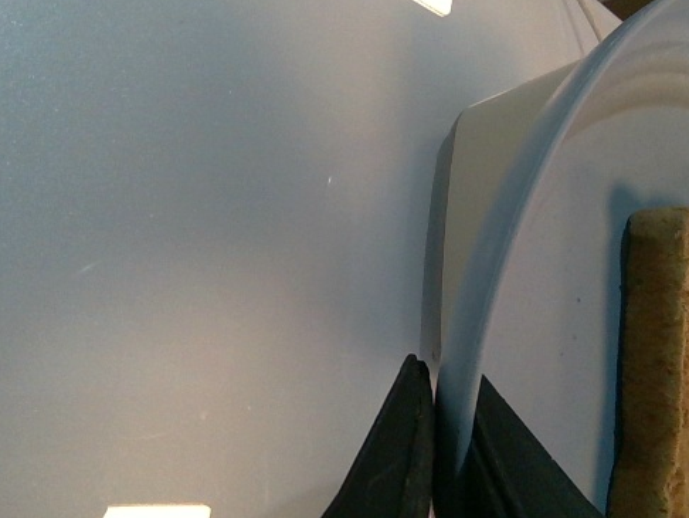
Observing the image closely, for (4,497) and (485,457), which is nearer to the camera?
(485,457)

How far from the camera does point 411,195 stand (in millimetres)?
448

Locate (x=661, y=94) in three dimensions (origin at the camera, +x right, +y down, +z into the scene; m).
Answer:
(0.081, -0.042, 0.138)

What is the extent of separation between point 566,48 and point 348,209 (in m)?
0.363

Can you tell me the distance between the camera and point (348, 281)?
0.407m

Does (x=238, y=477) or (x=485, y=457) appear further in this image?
(x=238, y=477)

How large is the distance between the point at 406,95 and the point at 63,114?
10.05 inches

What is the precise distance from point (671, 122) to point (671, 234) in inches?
1.26

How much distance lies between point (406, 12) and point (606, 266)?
1.336 ft

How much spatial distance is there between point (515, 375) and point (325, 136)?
0.324 meters

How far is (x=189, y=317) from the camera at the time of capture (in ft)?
1.135

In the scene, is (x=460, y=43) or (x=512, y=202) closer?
(x=512, y=202)

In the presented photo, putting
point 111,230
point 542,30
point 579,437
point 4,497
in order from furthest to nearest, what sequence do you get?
point 542,30
point 111,230
point 4,497
point 579,437

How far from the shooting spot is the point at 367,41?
0.451 metres

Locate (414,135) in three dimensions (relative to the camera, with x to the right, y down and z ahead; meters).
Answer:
(0.058, -0.101, 0.460)

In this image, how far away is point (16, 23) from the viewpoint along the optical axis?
318 millimetres

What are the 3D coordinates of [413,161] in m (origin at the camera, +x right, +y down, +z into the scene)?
(0.056, -0.079, 0.454)

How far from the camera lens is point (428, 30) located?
0.489 m

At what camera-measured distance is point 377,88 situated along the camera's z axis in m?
0.448

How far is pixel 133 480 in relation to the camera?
31.7cm

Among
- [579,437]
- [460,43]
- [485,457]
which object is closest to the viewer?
[485,457]

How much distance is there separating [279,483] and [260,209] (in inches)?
6.92

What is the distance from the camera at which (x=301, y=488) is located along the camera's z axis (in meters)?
0.366
